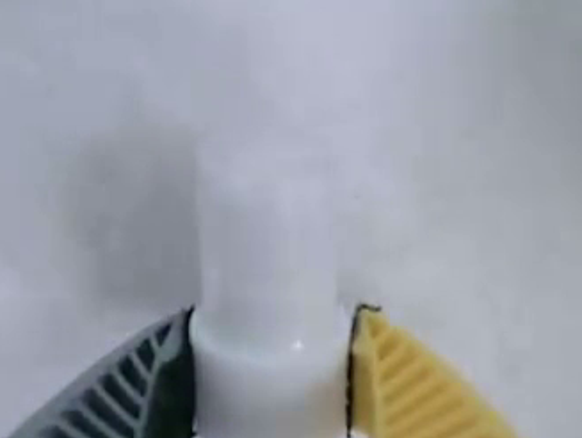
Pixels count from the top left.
3D dist pixel column 98, row 339 to pixel column 518, row 362: 3 inches
3D dist the white cylindrical spray cap @ column 264, row 248 to pixel column 218, row 120: 1 inch
3D dist pixel column 145, row 68 to pixel column 497, row 301: 3 inches
the white cylindrical spray cap @ column 264, row 248 z-depth: 4 inches
pixel column 497, row 301 distance to camera: 5 inches
pixel column 145, row 68 range from camera: 5 inches
pixel column 98, row 339 range from camera: 5 inches
pixel column 237, row 16 depth value: 5 inches
